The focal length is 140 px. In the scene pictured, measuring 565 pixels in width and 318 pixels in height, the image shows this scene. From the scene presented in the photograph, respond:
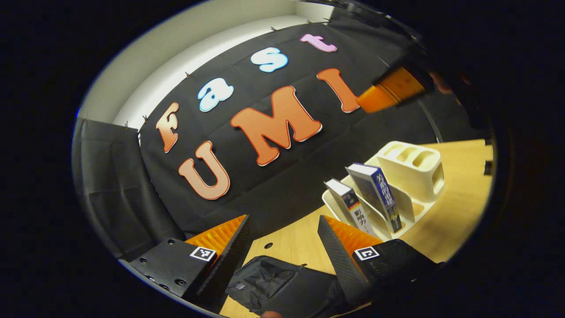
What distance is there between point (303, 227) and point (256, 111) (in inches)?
20.05

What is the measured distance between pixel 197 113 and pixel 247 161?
1.087 feet

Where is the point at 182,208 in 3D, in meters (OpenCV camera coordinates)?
(-0.529, 0.283, 0.581)

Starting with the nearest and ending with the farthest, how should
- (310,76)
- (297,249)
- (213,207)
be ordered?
1. (297,249)
2. (310,76)
3. (213,207)

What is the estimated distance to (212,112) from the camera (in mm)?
500

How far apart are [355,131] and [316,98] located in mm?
220

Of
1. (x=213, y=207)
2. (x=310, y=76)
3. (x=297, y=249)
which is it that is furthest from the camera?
(x=213, y=207)

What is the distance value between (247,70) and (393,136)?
2.453 ft

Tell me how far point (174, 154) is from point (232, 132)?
13.09 inches

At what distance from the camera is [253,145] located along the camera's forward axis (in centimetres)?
52.3

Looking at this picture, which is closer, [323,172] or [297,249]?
[297,249]

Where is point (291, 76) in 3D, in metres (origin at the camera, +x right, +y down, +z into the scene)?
(0.037, -0.391, 0.474)

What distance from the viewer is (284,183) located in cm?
55.5

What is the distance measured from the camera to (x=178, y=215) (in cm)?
58.8

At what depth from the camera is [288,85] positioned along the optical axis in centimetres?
47.9

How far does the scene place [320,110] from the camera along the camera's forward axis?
19.77 inches

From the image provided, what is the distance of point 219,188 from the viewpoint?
1.833 feet

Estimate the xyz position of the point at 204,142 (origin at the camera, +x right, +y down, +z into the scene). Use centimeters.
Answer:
(-32.3, -9.3, 52.2)

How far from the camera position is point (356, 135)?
0.52m

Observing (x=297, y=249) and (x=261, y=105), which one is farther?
(x=261, y=105)

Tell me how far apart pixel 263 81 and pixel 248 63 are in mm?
141

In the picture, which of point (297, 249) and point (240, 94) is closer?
point (297, 249)

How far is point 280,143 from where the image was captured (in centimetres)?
51.7
